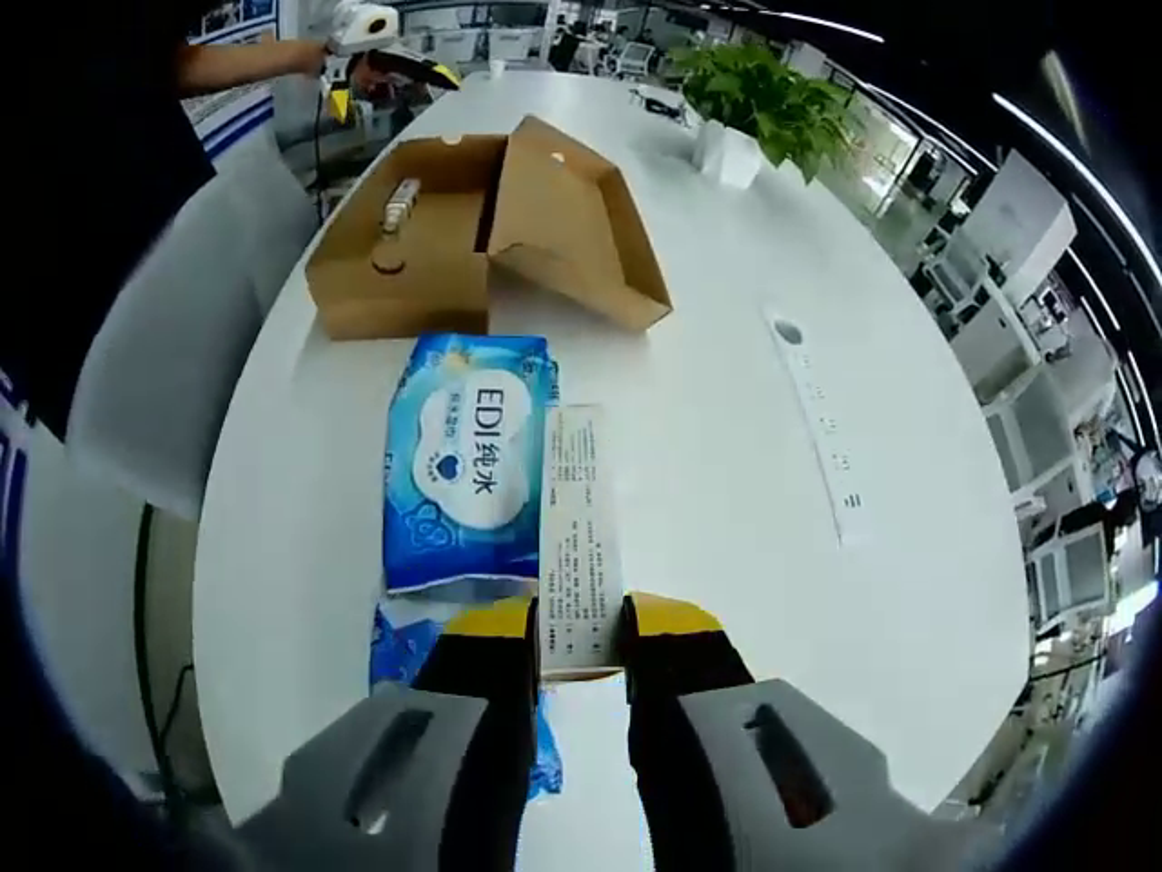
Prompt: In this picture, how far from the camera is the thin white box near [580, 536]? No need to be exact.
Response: 5 inches.

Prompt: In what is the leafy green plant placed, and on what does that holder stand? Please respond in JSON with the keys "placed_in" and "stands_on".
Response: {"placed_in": "white pot", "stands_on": "white table"}

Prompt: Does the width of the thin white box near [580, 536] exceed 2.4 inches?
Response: No.

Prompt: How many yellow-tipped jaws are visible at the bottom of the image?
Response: There are two yellow-tipped jaws at the bottom of the image.

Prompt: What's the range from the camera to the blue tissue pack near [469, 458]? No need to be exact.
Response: 9 inches.

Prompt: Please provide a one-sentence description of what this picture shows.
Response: A gripper holds a slim white printed box above a table in an office, with blue packaging and an open cardboard box lying nearby.

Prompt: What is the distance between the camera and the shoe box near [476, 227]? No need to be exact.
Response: 16 inches.

